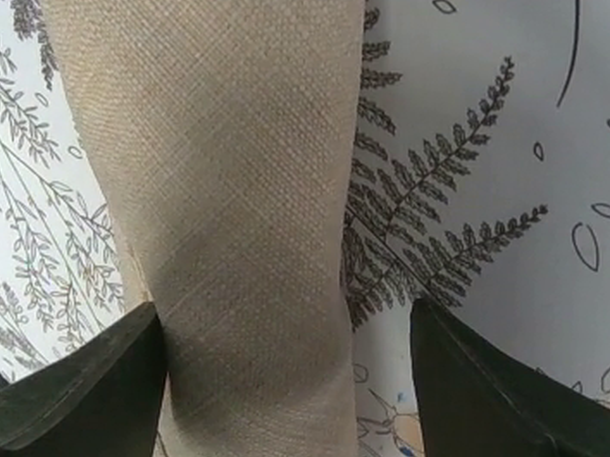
[request] Tell me how far into the scene point (x=350, y=204) sits, measured from the camera.
[reply] I'd estimate 14.9 centimeters.
[request] Determine whether point (x=247, y=95) is positioned at a distance of less than 24 centimeters from the camera. Answer yes or no.
[reply] Yes.
[request] Could you estimate how far point (x=393, y=12) is from the camera?
[reply] 12.6 centimeters or so.
[request] From this vantage point, how far off is point (x=435, y=219)?
[reply] Point (x=435, y=219) sits about 14.0 centimeters away.
[request] Compute the depth of point (x=126, y=228) in camera coordinates.
[reply] It's 13.0 centimeters away.
